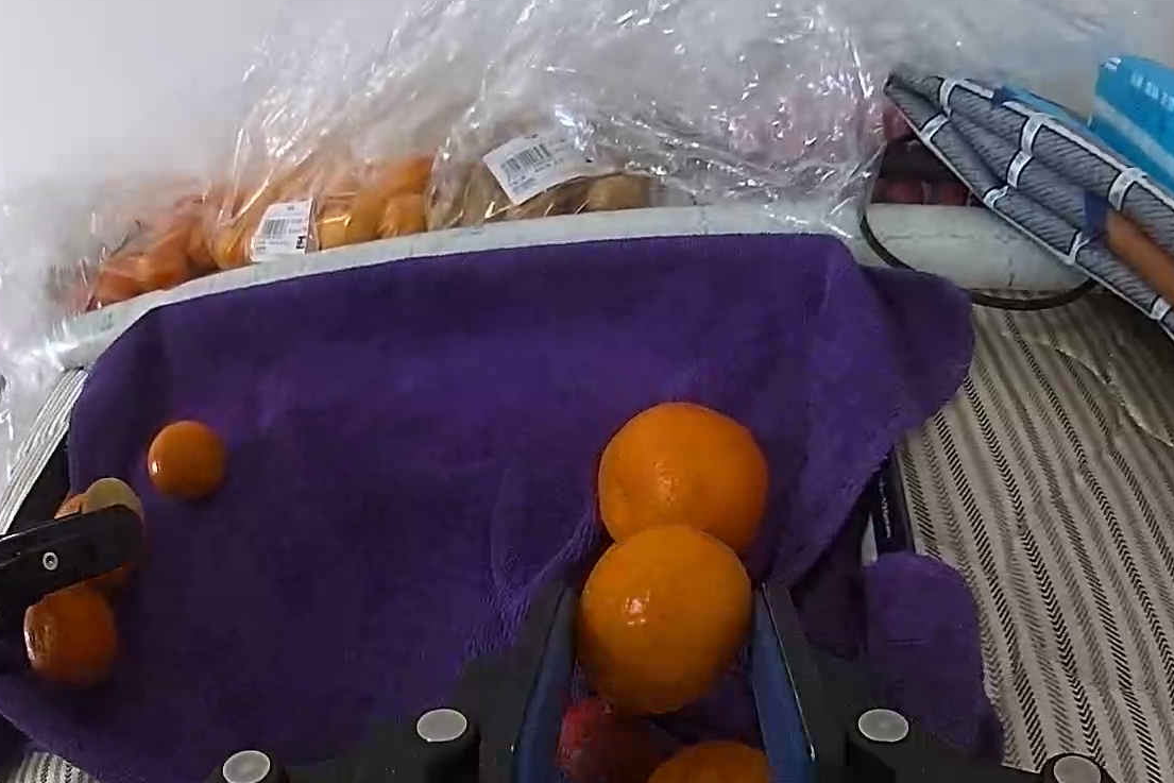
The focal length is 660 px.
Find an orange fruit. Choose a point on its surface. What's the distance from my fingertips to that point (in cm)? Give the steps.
Where the fingertips would meet: pixel (667, 615), depth ≈ 12.9 cm
Orange fruit: pixel (681, 462), depth ≈ 14.8 cm
Ahead = object depth - fingertip depth = 14.8 - 12.9 = 1.9 cm
Right of the fingertips ≈ 0.3 cm
Down from the fingertips ≈ -3.0 cm
Total distance = √(ahead² + right² + down²) = √(1.9² + 0.3² + (-3.0)²) = 3.6 cm
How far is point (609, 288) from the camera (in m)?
0.23
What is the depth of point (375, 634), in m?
0.16
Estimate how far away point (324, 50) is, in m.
0.30
